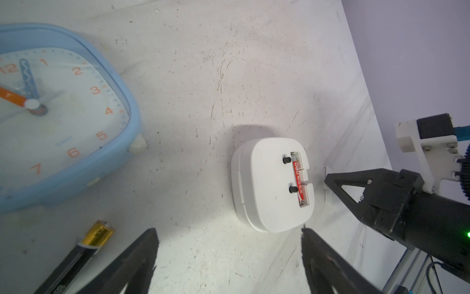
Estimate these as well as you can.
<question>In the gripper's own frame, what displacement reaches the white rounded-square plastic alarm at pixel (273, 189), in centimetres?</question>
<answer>Shift 4.2 centimetres right, 2.3 centimetres down and 6.5 centimetres forward.</answer>
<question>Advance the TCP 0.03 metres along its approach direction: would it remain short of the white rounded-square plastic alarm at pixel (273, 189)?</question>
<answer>yep</answer>
